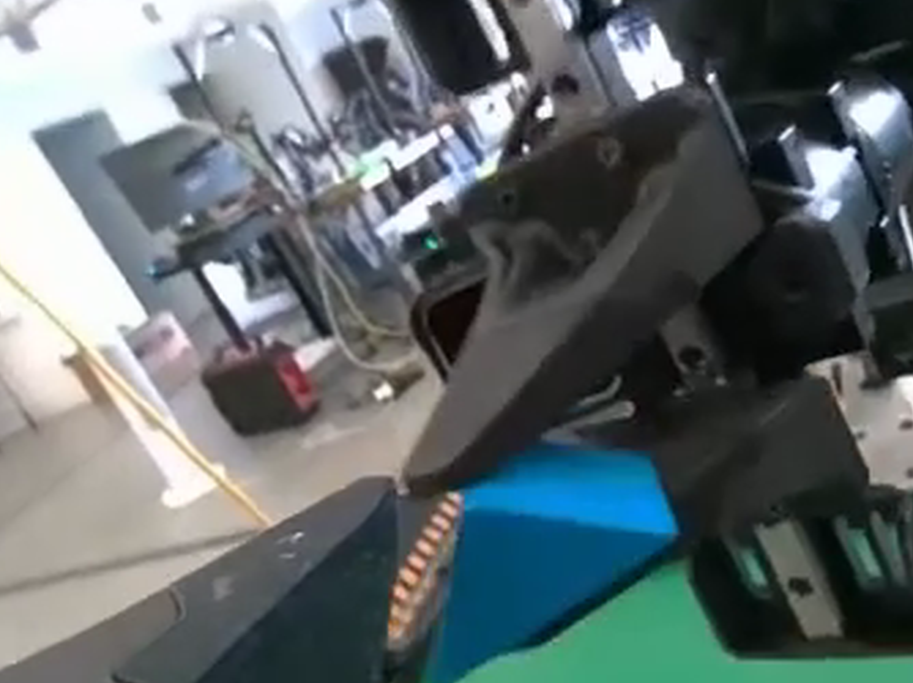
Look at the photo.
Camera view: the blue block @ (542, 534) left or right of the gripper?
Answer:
That's left.
